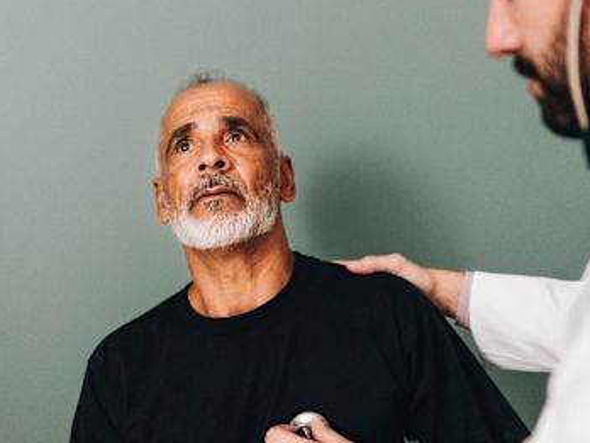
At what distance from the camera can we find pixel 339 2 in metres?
1.82

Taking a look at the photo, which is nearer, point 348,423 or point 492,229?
point 348,423

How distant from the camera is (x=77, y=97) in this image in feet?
5.49

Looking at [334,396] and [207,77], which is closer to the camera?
[334,396]

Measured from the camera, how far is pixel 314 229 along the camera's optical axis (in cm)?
180

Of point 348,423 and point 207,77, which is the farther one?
point 207,77

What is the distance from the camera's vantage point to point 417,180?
72.9 inches

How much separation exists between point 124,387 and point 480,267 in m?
0.80

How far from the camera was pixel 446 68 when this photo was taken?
1.88m

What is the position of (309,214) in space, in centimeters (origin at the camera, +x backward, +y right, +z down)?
(-179, 3, -1)

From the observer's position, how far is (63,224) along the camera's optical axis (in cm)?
167

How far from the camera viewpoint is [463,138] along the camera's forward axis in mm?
1881

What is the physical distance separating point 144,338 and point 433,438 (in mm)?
465

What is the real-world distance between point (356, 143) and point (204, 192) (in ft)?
1.46

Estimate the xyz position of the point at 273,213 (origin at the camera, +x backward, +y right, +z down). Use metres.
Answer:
(-1.49, -0.03, -0.01)

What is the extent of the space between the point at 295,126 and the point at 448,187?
333mm

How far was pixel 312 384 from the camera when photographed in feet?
4.51

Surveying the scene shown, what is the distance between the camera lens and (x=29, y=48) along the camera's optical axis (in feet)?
5.41

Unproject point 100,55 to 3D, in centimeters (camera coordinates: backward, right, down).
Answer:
(-169, -35, -30)

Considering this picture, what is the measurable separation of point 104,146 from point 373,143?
0.51 m

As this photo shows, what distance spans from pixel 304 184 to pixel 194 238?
388mm
